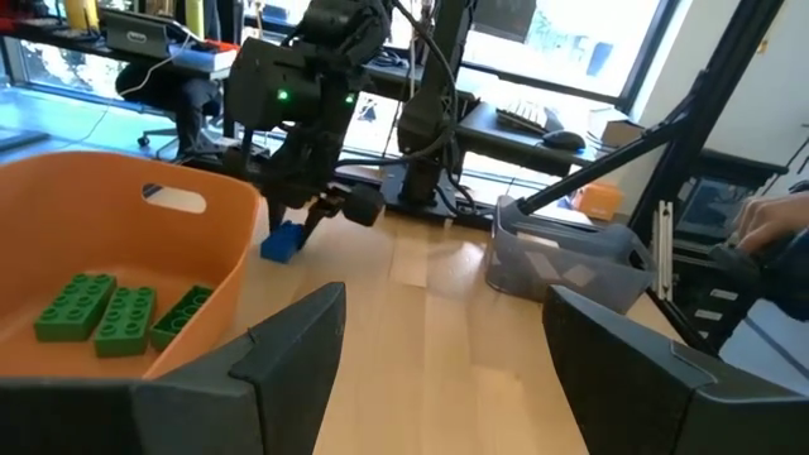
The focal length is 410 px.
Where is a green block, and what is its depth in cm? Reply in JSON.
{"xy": [66, 322], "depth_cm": 30.0}
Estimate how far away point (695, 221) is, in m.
3.160
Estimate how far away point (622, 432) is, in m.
0.073
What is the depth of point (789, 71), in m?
2.484
